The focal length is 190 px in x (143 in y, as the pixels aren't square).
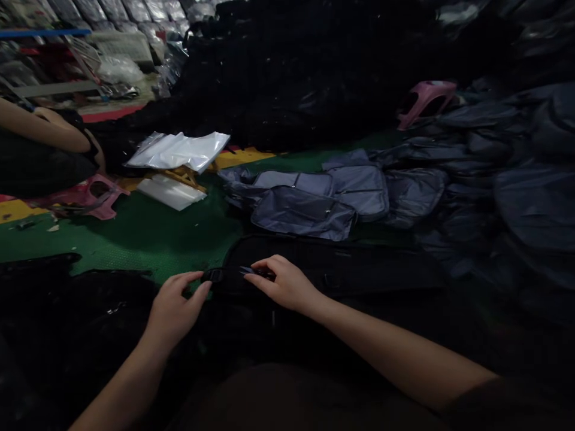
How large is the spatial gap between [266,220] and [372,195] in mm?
635

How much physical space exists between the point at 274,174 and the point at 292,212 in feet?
1.505

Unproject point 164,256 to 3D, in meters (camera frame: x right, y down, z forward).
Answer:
(-0.636, 0.283, 0.898)

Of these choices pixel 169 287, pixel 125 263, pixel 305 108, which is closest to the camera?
pixel 169 287

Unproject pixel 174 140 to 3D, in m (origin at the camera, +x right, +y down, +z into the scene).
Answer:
(-0.719, -0.631, 1.125)

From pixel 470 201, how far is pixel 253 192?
3.497ft

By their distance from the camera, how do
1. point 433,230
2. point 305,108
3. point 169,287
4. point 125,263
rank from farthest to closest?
1. point 305,108
2. point 433,230
3. point 125,263
4. point 169,287

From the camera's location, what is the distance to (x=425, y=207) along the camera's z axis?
1.048 metres

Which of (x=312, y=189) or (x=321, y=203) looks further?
(x=312, y=189)

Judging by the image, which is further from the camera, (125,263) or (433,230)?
(433,230)

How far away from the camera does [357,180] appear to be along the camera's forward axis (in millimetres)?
1175

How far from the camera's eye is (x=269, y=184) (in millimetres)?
1136

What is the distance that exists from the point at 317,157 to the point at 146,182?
127.4cm

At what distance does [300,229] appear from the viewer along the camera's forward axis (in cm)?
92.8

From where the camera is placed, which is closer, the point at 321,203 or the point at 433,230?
the point at 321,203

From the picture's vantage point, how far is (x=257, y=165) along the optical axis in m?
1.410

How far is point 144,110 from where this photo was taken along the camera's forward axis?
4.284ft

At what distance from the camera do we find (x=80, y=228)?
96.7 cm

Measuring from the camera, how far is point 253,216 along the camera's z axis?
2.997 feet

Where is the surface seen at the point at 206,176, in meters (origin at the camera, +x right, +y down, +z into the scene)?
(-0.599, -0.387, 1.336)

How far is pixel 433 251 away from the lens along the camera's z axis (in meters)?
1.050

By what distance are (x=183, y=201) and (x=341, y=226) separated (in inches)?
36.90

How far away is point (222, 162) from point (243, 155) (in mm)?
202
